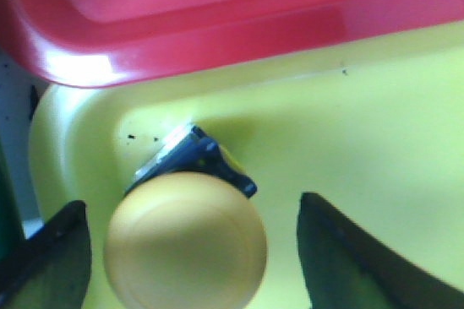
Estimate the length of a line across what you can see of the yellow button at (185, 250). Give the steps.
Physical size ≈ 3.8 cm
Edge pixels: (104, 250), (265, 250)
Apparent size = 265 - 104 = 161 px
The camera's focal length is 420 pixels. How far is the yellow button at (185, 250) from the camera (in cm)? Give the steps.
Depth = focal length · physical size / apparent size = 420 · 3.8 / 161 = 9.9 cm
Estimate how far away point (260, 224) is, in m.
0.10
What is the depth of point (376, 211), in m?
0.18
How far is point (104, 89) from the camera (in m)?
0.14
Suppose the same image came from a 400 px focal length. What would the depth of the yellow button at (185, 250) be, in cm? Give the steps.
Depth = focal length · physical size / apparent size = 400 · 3.8 / 161 = 9.4 cm
